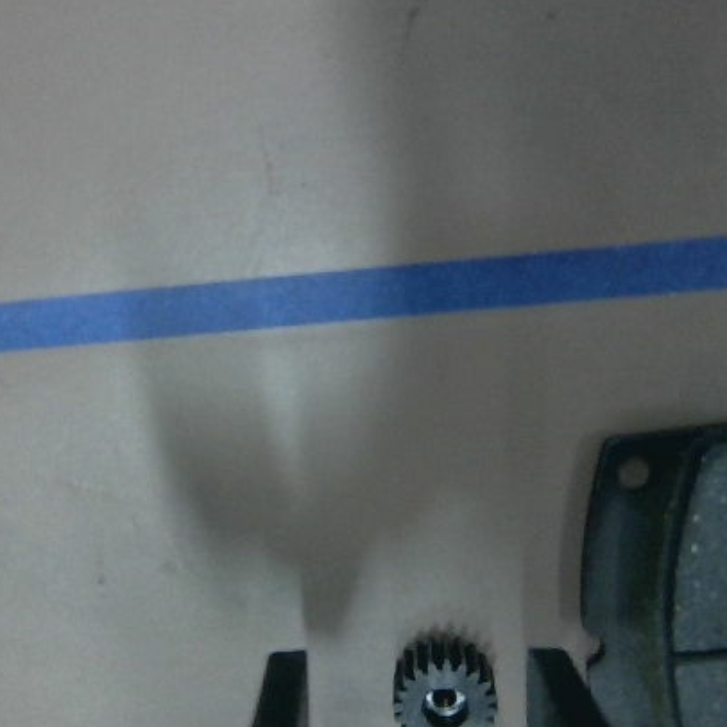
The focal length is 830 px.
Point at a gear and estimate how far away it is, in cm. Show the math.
Position in the image: (444, 679)
Edge pixels: (394, 693), (495, 693)
Apparent size = 495 - 394 = 101 px
True size ≈ 2.1 cm
Depth = focal length × true size / apparent size = 830 × 2.1 / 101 = 17.3 cm
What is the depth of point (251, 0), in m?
0.152
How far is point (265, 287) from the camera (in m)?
0.164
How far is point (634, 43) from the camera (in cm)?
15.0
